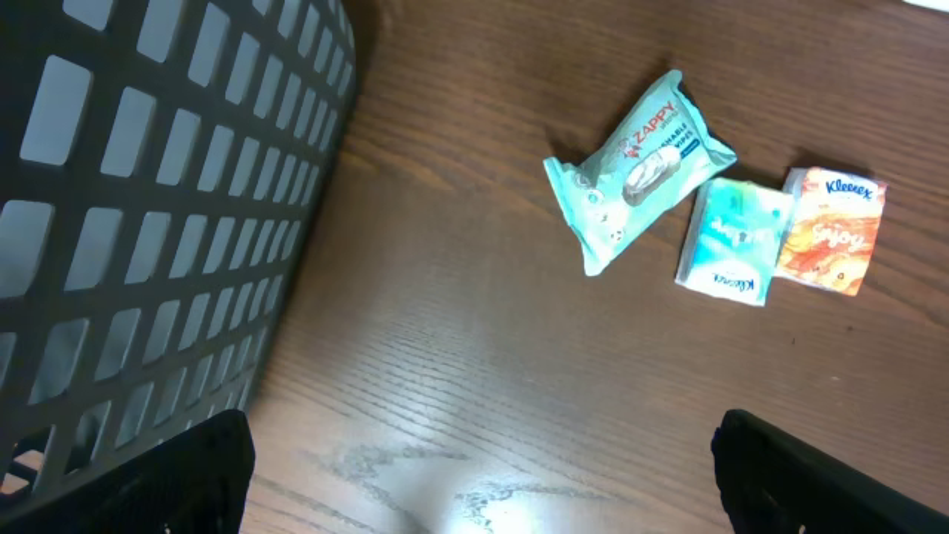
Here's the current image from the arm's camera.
Whether the orange tissue pack at (832, 235) is to the gripper's right. Yes or no?
Answer:
yes
How far away is the teal wipes pack at (660, 156) from the hand's fingertips?
Answer:
252mm
How far ahead of the fingertips, in the direction they point, is the orange tissue pack at (832, 235)?
Answer:
206mm
